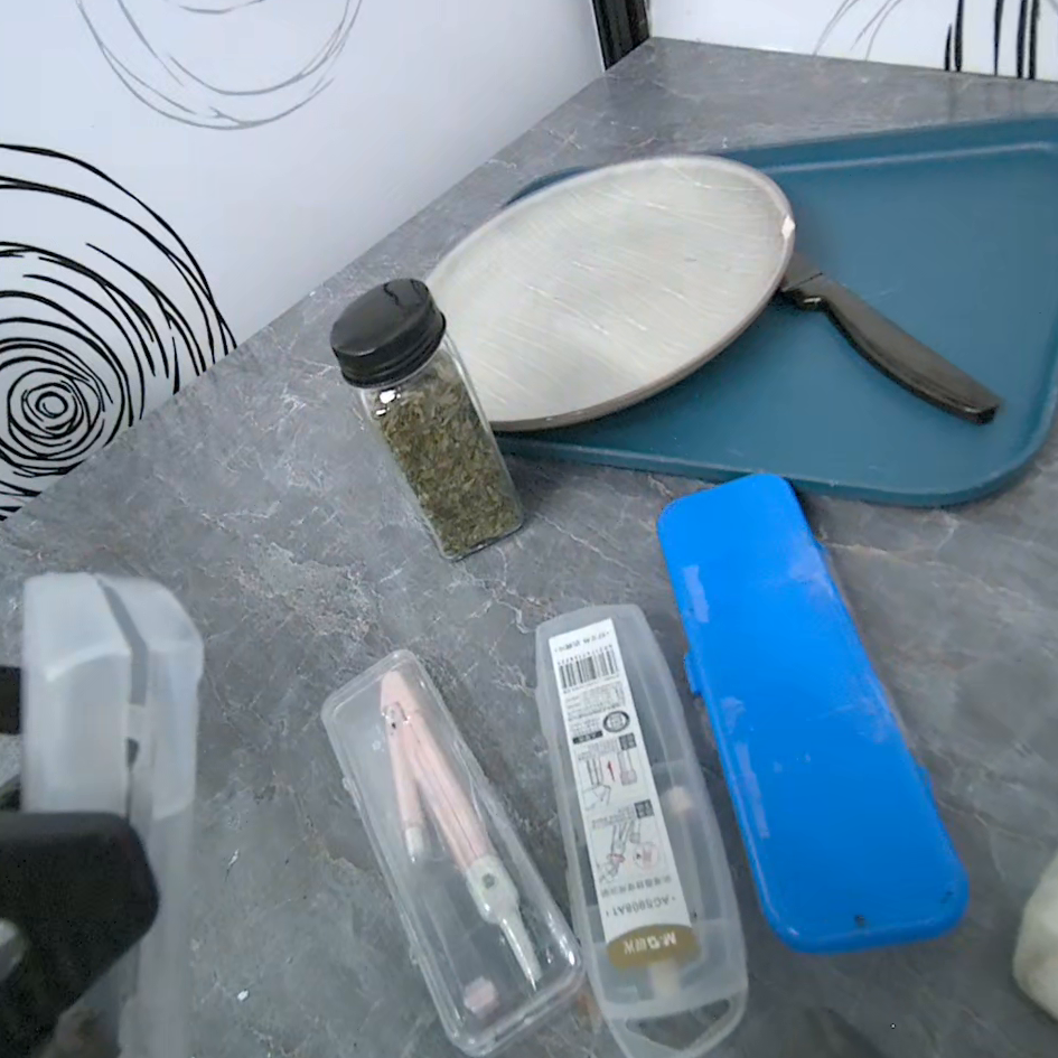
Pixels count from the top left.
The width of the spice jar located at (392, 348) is 3.9 cm.
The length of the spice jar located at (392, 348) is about 10.9 cm.
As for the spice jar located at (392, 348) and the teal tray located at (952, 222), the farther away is the teal tray.
